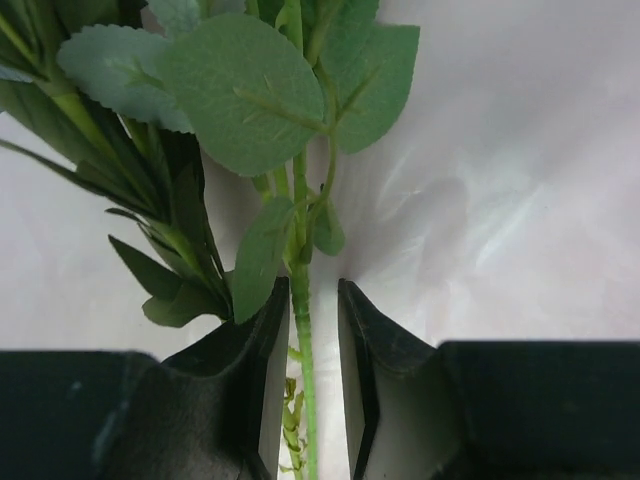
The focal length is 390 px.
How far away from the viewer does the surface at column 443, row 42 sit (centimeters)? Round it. 11 centimetres
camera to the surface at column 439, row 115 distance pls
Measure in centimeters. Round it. 12 centimetres
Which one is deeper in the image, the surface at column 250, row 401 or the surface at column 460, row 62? the surface at column 460, row 62
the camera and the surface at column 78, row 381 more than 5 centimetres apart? no
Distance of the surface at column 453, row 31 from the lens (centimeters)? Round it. 11 centimetres
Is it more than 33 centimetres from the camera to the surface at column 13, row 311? no
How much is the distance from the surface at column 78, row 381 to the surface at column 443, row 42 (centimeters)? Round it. 12 centimetres
